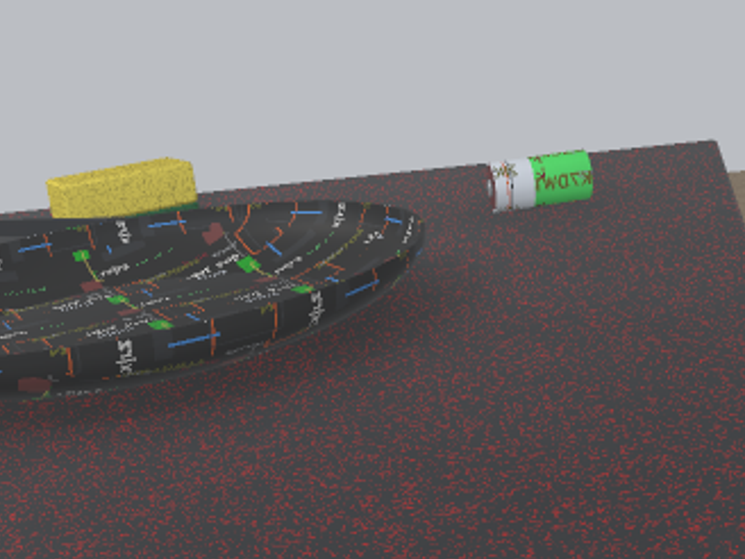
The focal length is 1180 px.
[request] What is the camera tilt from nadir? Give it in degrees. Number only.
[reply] 77
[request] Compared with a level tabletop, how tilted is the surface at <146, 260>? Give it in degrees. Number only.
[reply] 25
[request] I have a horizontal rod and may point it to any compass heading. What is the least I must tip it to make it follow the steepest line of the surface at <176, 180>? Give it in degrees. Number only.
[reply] 89
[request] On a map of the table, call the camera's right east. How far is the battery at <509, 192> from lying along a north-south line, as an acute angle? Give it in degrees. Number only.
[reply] 87
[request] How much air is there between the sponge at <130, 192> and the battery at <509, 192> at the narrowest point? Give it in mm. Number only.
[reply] 220
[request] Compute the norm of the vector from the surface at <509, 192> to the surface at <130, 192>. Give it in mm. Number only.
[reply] 263
